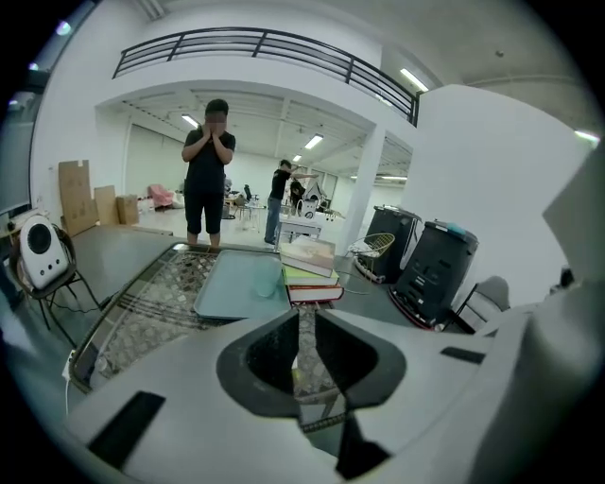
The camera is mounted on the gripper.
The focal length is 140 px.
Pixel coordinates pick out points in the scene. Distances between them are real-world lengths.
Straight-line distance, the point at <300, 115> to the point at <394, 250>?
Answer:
3.15 metres
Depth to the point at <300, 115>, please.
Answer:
2.42 metres
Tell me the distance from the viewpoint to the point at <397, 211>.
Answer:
1.66 metres
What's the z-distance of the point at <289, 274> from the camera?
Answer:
0.38 metres
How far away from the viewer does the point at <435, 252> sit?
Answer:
1.13 metres
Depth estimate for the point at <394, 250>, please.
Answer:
1.75 metres
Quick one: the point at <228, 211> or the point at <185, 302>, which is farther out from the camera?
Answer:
the point at <228, 211>
